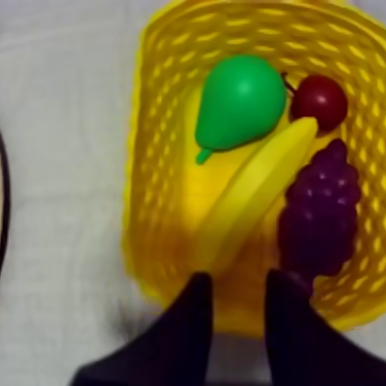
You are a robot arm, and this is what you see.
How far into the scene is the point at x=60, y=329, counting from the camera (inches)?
Maybe 11.8 inches.
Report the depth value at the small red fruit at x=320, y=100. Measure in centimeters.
About 28.5 centimeters.
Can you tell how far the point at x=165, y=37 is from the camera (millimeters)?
254 millimeters, roughly.
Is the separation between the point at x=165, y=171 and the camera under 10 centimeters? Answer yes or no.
No.
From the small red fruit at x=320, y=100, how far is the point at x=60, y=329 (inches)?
About 10.8 inches.
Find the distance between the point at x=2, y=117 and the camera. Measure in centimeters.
The depth is 34.4 centimeters.
